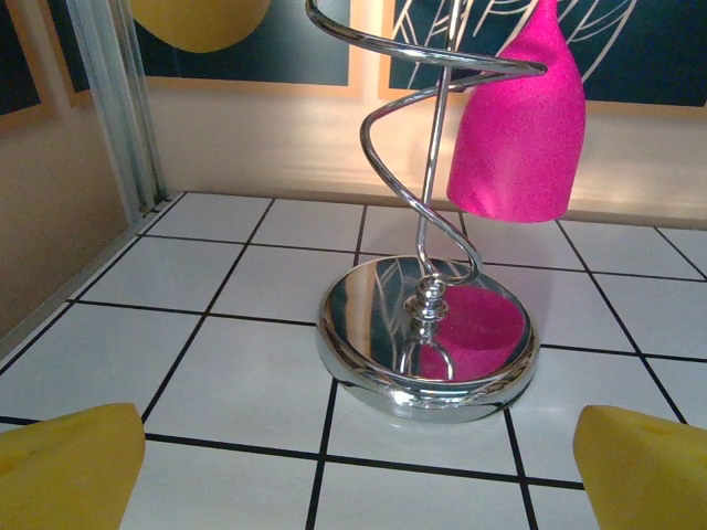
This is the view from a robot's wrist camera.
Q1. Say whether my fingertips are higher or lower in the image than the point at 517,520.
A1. higher

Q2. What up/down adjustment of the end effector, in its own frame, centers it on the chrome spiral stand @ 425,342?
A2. down 0.089 meters

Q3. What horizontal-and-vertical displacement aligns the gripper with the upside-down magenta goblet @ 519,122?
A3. right 0.095 meters, up 0.036 meters

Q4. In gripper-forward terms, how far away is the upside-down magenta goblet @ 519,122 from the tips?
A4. roughly 0.196 meters

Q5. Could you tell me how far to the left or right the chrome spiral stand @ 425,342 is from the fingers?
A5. right 0.044 meters

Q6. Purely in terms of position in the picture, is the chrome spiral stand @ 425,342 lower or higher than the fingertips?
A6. higher

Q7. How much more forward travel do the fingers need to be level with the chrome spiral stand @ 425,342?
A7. roughly 0.153 meters

